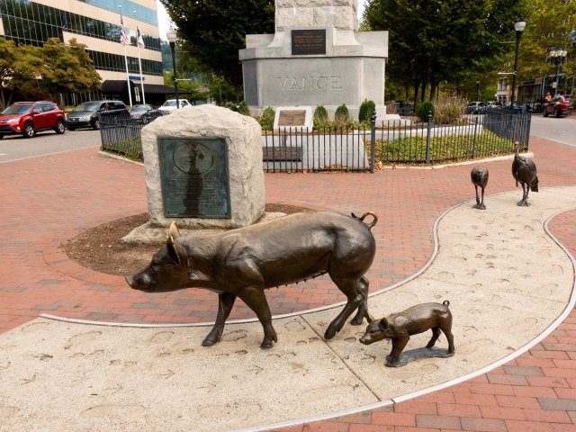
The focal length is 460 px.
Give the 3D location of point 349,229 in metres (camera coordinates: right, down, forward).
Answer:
(0.51, 0.11, 3.82)

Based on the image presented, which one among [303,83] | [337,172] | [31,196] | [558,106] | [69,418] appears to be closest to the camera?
[69,418]

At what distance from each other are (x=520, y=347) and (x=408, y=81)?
34.9 metres

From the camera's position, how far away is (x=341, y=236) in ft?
12.5

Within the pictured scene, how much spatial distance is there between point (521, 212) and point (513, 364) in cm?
546

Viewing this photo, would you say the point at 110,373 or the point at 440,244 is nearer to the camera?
the point at 110,373

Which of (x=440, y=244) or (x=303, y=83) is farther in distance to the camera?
(x=303, y=83)

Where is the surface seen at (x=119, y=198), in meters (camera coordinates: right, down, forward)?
(-3.73, -0.39, 10.27)

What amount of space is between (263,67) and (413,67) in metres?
18.0

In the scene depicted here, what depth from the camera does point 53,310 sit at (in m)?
4.82

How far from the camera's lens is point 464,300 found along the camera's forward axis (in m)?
4.86

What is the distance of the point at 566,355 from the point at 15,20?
50824 millimetres

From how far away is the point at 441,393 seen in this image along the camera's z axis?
3.33 meters

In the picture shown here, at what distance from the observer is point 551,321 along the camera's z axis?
434 cm

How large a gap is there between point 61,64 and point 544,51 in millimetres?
44162

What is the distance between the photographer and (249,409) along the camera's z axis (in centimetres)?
318

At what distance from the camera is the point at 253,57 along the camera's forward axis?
17500 millimetres

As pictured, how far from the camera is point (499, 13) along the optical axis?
2756 cm

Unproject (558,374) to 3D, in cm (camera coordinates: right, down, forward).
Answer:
(205, 121, 353)

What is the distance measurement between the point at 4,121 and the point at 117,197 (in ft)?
56.5

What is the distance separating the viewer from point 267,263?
369 cm

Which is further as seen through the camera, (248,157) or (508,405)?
(248,157)

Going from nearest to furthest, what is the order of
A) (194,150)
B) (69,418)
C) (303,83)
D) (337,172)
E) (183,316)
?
1. (69,418)
2. (183,316)
3. (194,150)
4. (337,172)
5. (303,83)
